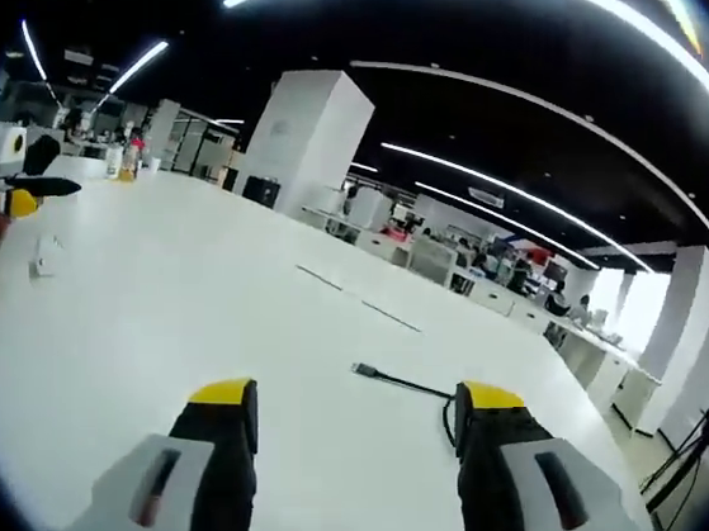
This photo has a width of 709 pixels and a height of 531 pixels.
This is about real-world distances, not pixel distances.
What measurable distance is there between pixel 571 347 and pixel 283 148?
13.291 ft

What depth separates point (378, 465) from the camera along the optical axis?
15.3 centimetres

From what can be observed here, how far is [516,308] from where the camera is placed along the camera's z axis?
2.04m

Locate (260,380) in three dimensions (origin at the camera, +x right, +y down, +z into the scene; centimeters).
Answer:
(-7.9, 9.7, 20.0)

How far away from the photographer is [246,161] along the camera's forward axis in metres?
3.29

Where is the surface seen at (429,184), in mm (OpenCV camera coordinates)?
(1547, -1686, 5215)

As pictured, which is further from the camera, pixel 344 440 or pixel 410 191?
pixel 410 191

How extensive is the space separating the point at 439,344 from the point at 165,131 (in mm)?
7208

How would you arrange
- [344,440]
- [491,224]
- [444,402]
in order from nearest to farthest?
1. [344,440]
2. [444,402]
3. [491,224]

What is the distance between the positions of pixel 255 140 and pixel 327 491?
3.89m

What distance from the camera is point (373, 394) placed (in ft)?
0.78

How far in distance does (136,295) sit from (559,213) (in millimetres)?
5676

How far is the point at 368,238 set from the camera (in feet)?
8.46

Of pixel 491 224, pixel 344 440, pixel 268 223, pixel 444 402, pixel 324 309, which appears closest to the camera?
pixel 344 440

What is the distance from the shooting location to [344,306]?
1.469ft

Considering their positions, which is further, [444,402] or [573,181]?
[573,181]

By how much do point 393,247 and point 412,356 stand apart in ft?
7.15

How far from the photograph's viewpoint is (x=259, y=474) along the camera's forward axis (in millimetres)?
115

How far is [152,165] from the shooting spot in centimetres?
120.4

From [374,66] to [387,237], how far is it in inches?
84.07

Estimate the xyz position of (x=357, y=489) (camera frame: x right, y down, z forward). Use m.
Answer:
(0.001, 0.144, 0.126)

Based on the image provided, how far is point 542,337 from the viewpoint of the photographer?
797 mm

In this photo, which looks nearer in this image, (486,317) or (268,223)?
(486,317)
